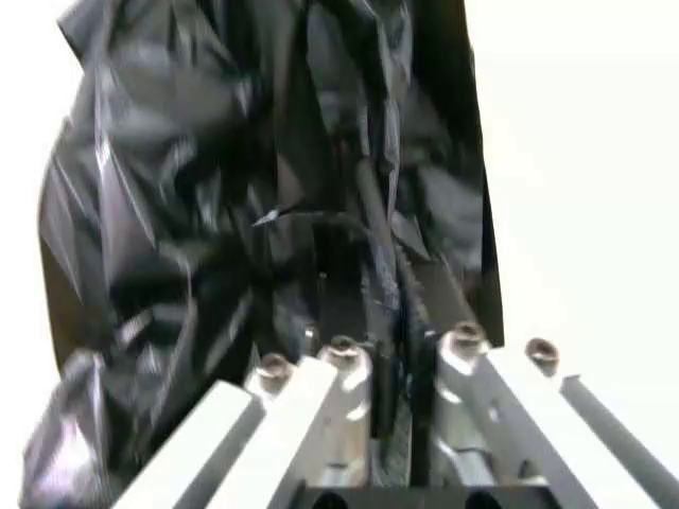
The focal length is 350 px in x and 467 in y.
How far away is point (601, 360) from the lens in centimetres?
25.2

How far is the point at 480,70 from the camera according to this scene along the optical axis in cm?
22.1

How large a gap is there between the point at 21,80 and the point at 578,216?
0.43 meters

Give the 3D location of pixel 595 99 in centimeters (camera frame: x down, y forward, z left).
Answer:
(-7.5, 21.4, -16.4)

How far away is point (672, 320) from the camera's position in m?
0.24

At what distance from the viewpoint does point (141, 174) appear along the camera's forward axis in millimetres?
143

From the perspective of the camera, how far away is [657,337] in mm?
242

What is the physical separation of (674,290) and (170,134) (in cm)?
32.0

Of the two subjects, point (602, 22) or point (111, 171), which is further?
point (602, 22)

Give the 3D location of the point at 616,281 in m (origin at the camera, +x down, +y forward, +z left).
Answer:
(0.013, 0.238, -0.197)

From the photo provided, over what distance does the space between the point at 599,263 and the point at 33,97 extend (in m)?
0.45

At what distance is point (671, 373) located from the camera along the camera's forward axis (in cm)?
24.7

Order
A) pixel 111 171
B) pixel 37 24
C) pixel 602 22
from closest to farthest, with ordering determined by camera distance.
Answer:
pixel 111 171 < pixel 602 22 < pixel 37 24

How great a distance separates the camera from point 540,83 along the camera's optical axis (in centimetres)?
21.7

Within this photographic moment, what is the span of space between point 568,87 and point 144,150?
0.796 feet

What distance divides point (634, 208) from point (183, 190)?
0.903 feet

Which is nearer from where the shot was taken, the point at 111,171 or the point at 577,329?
the point at 111,171

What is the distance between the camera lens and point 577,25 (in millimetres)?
206

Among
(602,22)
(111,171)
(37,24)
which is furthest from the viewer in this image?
(37,24)

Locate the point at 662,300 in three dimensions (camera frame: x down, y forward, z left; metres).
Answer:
(0.023, 0.236, -0.227)

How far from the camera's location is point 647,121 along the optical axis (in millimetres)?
212

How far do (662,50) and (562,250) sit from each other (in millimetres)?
102
